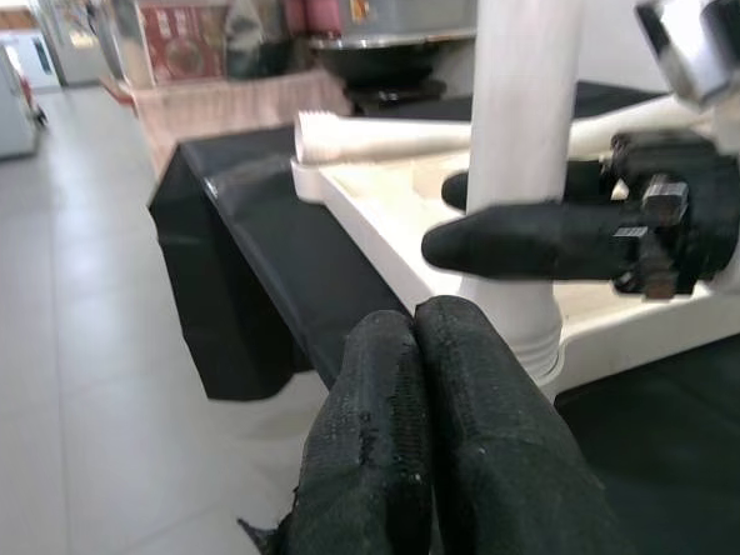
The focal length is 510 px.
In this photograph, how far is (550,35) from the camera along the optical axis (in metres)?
0.17

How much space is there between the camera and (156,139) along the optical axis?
3.895 feet

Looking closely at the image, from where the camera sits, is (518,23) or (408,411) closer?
(408,411)

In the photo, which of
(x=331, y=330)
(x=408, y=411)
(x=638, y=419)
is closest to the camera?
(x=408, y=411)

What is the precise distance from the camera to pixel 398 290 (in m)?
0.34

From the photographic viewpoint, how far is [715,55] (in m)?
0.15

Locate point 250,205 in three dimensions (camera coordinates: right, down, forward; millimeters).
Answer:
(-119, -73, 515)

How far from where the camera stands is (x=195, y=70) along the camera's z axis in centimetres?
118.9

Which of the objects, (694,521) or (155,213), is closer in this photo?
(694,521)

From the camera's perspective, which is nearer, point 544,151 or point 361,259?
point 544,151

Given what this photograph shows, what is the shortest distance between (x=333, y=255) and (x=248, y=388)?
63.5cm

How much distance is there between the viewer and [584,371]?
25.5cm

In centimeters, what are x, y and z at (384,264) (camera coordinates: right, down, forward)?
(1.1, -1.0, 35.7)

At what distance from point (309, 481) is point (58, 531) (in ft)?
3.70

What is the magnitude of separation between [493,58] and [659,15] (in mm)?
53

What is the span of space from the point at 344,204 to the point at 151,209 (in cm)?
47.7

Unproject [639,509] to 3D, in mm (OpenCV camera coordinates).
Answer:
(108, 93, 201)

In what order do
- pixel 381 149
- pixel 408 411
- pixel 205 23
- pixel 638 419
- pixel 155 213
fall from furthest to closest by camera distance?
pixel 205 23 → pixel 155 213 → pixel 381 149 → pixel 638 419 → pixel 408 411

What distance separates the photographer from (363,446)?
61 millimetres

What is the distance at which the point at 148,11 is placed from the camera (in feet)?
3.58

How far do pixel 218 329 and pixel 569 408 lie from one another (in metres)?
0.72

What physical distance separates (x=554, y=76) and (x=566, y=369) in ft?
0.46

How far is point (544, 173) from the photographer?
0.605 feet
